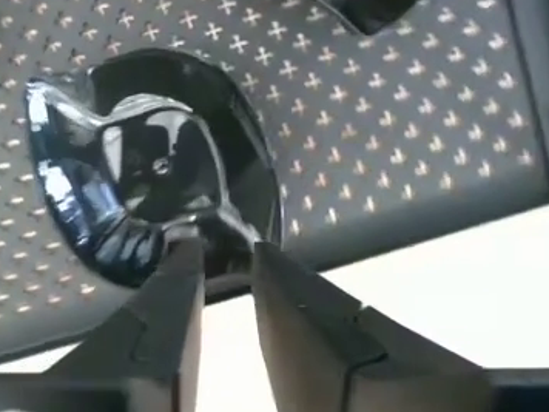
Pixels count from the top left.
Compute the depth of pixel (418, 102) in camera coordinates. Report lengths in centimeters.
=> 21 centimeters
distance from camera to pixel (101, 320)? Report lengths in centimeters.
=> 22 centimeters
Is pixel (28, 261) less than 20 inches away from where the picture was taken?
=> yep
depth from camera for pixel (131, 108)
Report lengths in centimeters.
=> 17 centimeters
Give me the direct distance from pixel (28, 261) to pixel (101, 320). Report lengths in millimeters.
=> 41 millimeters
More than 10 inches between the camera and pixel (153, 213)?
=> nope
